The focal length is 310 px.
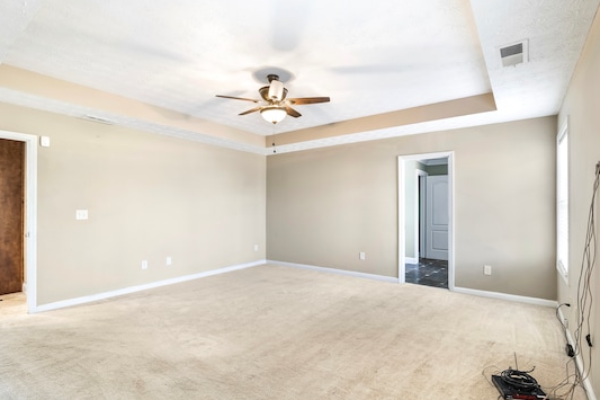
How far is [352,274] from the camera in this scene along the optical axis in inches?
222

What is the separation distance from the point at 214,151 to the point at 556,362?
550 centimetres

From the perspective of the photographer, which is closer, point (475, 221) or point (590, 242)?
point (590, 242)

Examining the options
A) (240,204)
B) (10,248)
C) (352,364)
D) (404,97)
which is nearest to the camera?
(352,364)

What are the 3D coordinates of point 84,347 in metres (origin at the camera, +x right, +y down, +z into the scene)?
(-1.89, 1.30, 2.78)

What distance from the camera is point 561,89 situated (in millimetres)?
3008

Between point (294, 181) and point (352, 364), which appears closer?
point (352, 364)

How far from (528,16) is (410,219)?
217 inches

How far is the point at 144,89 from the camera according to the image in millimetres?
3753

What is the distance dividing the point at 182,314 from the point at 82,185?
225cm

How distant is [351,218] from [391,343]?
3.07m

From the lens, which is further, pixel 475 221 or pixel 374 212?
pixel 374 212

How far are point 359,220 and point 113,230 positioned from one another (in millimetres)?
3925

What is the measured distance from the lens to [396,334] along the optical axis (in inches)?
119

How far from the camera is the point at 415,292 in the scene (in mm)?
4523

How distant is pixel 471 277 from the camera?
14.5ft

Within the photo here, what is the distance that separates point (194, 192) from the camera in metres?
5.56

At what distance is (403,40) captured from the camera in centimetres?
258

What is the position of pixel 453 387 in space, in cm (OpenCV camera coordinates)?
(106, 129, 211)

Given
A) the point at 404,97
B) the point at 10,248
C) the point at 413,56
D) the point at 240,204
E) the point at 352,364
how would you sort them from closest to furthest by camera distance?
the point at 352,364
the point at 413,56
the point at 404,97
the point at 10,248
the point at 240,204

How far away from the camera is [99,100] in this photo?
12.5ft

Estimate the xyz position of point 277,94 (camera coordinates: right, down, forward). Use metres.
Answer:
(-0.22, -1.07, 3.18)

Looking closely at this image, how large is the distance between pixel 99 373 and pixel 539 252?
4913 millimetres
